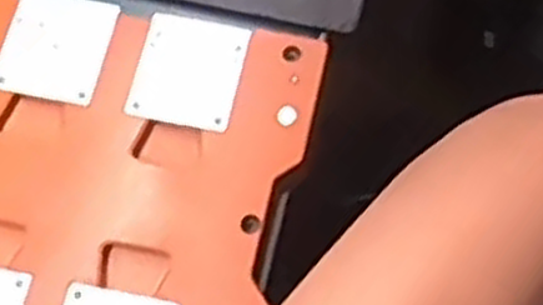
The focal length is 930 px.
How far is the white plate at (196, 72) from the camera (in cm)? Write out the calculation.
Edge pixels: (203, 19), (175, 126)
Real size ≈ 4.9 cm
Size in the image = sqrt((203 - 175)^2 + (126 - 19)^2) = 111 px
Depth = focal length * real size / size in the image = 930 * 4.9 / 111 = 41.1 cm
